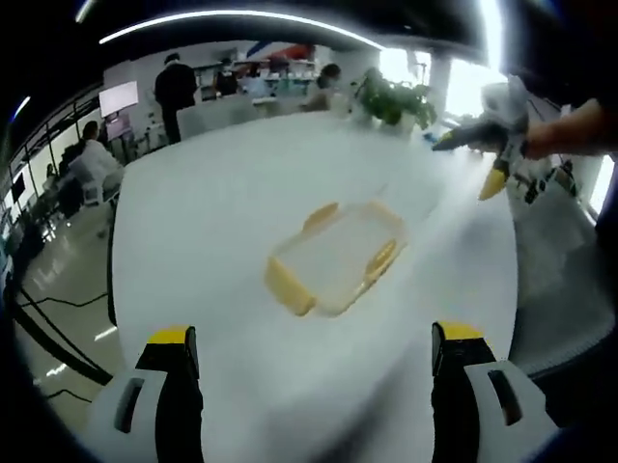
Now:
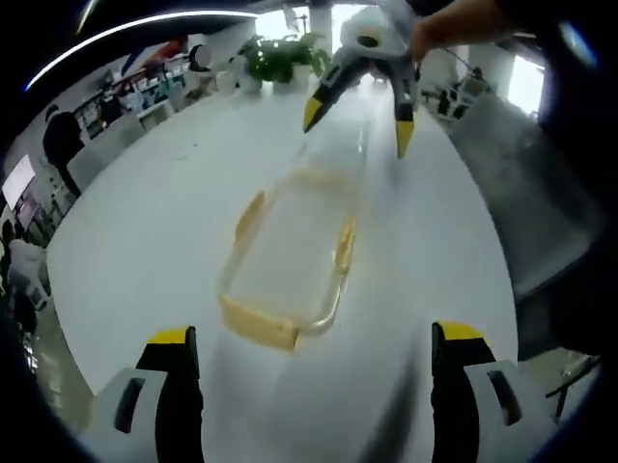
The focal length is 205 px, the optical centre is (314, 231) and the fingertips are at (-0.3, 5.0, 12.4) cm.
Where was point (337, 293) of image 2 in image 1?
[357, 293]
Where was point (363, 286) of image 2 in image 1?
[379, 298]
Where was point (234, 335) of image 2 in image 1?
[265, 286]
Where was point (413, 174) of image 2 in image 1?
[466, 239]
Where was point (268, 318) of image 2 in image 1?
[296, 284]
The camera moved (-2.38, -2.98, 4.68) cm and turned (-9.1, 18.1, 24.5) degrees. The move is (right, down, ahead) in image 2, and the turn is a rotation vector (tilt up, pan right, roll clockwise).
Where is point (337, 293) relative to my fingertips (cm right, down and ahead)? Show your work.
In image 1: (357, 293)
Lens distortion: small
Corrected for the turn = (357, 293) rotated by (9.1, -18.1, -24.5) degrees = (307, 250)
Shift in y = 250 - 293 = -43 px
Pixels from centre = 250 - 231 = 19 px
Depth = (focal length * move down - pixels from centre * move ahead) / shift = (205 * (-2.98) - 19 * 4.68) / (-43) = (-610.9 - 88.92) / (-43) = -699.82 / (-43) = 16.3 cm
Right of the camera: about 1.9 cm
Down from the camera: about 5.1 cm
Offset = (right, down, depth) - fingertips = (1.9, 5.1, 16.3) - (-0.3, 5.0, 12.4) = (2.2, 0.1, 3.9) cm
Between the fingers? no
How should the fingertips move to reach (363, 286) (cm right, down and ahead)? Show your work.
In image 1: (379, 298)
Lens distortion: small
Corrected for the turn = (379, 298) rotated by (9.1, -18.1, -24.5) degrees = (326, 245)
Shift in y = 245 - 286 = -41 px
Pixels from centre = 245 - 231 = 14 px
Depth = (focal length * move down - pixels from centre * move ahead) / shift = (205 * (-2.98) - 14 * 4.68) / (-41) = (-610.9 - 65.52) / (-41) = -676.42 / (-41) = 16.5 cm
Right of the camera: about 4.1 cm
Down from the camera: about 4.6 cm
Offset = (right, down, depth) - fingertips = (4.1, 4.6, 16.5) - (-0.3, 5.0, 12.4) = (4.4, -0.4, 4.1) cm
Between the fingers? no
